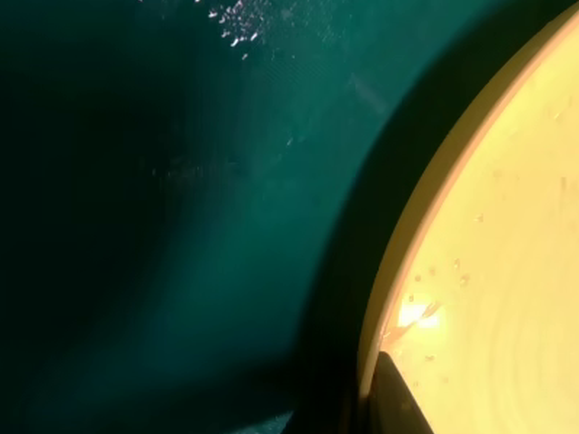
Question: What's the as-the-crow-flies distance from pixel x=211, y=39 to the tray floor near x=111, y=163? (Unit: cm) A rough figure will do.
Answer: I'd say 2 centimetres.

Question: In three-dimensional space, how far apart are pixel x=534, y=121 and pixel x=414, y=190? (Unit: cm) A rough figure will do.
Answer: Somewhere around 3 centimetres.

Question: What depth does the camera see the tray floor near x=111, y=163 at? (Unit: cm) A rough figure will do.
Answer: The depth is 7 centimetres.

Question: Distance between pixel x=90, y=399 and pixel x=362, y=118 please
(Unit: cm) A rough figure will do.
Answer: Looks like 6 centimetres.

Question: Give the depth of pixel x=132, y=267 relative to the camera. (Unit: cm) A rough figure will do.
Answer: It's 8 centimetres away.

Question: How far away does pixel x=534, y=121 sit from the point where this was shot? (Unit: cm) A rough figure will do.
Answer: 8 centimetres from the camera.

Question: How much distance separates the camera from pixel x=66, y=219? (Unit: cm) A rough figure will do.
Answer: About 7 centimetres.

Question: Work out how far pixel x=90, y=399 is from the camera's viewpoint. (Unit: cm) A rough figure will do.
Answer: Close to 8 centimetres.

